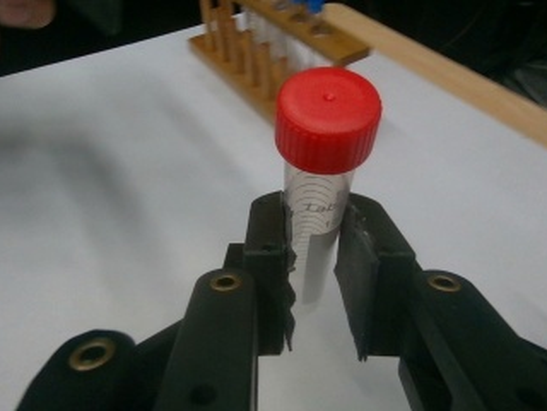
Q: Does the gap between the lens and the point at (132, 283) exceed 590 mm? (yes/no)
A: no
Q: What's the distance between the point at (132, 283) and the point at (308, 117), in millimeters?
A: 233 mm
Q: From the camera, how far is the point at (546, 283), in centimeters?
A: 25.7 cm
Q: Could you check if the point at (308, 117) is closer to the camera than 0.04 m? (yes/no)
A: no
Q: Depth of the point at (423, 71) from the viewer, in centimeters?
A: 47.4 cm
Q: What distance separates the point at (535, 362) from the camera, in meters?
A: 0.051 m
